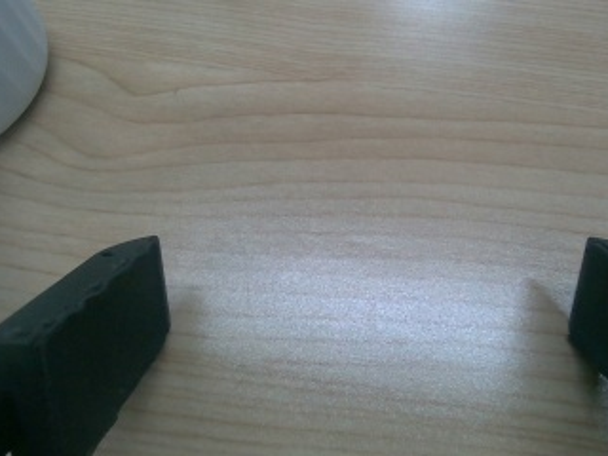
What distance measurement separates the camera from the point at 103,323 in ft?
0.218

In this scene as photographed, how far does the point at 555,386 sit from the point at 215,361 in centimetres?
7.8

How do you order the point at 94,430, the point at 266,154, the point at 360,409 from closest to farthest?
1. the point at 94,430
2. the point at 360,409
3. the point at 266,154

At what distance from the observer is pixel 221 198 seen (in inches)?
4.53

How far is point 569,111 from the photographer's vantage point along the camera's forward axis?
0.401 feet

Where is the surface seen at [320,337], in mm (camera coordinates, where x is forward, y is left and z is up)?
(98, -4, -26)

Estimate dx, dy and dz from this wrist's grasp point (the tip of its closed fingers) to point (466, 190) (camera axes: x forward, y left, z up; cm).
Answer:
(0.1, -2.9, 1.7)

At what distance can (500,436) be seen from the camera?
0.086 metres

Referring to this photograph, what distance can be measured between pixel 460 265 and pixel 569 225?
0.108ft

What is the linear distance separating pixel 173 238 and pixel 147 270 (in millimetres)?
32

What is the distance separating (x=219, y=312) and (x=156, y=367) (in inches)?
0.72

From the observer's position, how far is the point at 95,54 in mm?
143

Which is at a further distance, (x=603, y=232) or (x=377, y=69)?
(x=377, y=69)

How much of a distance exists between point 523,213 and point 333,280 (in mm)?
55

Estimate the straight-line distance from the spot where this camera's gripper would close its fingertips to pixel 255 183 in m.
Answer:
0.036

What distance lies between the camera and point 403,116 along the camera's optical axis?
0.124 m

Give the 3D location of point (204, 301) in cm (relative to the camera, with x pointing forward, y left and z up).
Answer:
(10.3, 2.4, -1.8)

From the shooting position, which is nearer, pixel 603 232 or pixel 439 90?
pixel 603 232

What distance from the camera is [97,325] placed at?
0.214 ft

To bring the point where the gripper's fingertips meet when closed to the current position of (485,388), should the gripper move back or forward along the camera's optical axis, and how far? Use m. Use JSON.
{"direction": "back", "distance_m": 0.021}

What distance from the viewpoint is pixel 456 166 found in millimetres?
116

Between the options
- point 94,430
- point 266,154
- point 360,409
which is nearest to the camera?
point 94,430

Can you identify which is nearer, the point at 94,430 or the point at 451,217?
the point at 94,430

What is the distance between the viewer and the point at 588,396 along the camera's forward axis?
0.289ft

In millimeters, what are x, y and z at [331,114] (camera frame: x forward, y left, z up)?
(126, -9, 35)

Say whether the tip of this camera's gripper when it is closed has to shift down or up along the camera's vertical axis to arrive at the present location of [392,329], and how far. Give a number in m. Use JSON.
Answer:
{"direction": "down", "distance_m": 0.018}

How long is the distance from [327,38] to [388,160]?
0.053 m
